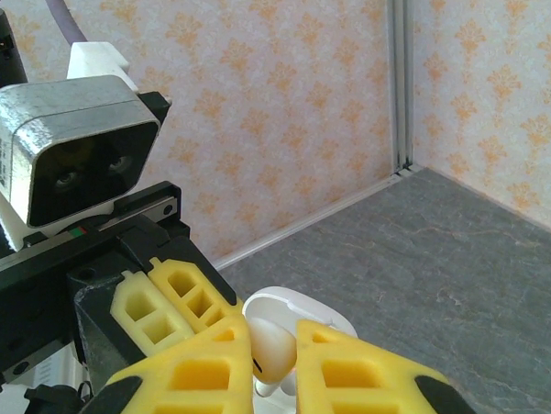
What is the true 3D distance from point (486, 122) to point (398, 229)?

Around 24.5 centimeters.

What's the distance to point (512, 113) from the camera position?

Around 57.9 centimeters.

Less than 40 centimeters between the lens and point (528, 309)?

Nope.

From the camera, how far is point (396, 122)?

Around 80.8 centimeters.

